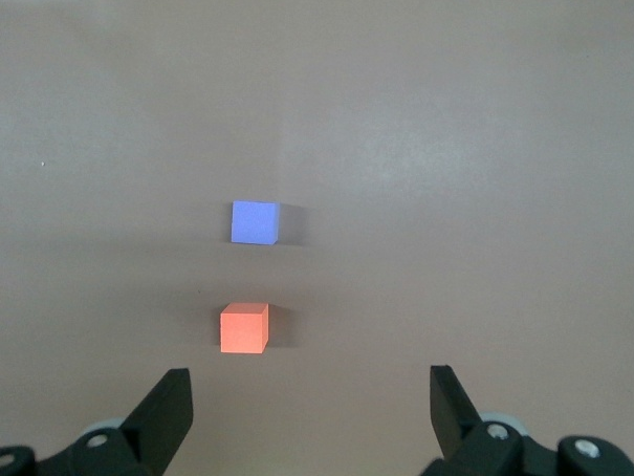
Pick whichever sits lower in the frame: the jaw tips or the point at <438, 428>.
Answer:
The point at <438, 428> is lower in the frame.
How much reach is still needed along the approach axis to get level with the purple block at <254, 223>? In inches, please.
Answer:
16.6 inches along the approach axis.
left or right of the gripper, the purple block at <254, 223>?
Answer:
I'd say left.
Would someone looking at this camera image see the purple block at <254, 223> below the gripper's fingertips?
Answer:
No.
